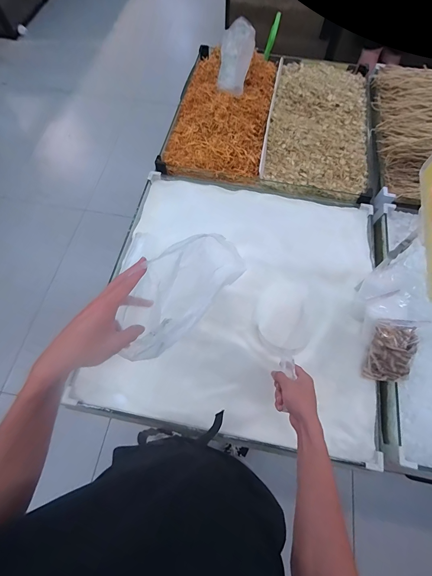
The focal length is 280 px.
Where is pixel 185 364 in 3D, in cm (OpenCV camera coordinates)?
(-7.7, 19.2, 70.5)

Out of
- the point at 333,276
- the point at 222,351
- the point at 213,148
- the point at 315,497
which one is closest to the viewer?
the point at 315,497

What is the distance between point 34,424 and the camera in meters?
0.333

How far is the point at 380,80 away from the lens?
3.846 ft

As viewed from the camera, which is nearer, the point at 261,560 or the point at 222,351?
the point at 261,560

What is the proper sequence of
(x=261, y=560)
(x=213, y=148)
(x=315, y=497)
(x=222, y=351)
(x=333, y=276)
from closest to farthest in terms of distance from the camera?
(x=261, y=560) < (x=315, y=497) < (x=222, y=351) < (x=333, y=276) < (x=213, y=148)

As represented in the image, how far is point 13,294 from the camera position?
5.664 feet

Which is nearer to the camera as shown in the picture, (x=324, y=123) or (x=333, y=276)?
(x=333, y=276)

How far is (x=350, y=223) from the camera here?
0.905m

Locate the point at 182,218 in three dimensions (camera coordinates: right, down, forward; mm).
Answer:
(-104, -211, 857)

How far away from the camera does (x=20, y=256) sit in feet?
5.859

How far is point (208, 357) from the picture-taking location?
699 mm

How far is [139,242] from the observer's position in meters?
0.820

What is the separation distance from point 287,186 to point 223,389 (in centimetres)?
72.6

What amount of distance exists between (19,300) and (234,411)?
1653mm

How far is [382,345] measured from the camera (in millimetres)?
649

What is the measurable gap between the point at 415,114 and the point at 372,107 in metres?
0.179

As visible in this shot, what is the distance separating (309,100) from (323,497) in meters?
1.303

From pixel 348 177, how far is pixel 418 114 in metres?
0.361

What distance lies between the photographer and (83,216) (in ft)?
6.128

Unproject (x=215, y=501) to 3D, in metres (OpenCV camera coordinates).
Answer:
(-0.001, 0.290, 0.380)

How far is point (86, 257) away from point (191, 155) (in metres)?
1.184

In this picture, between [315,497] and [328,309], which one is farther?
[328,309]
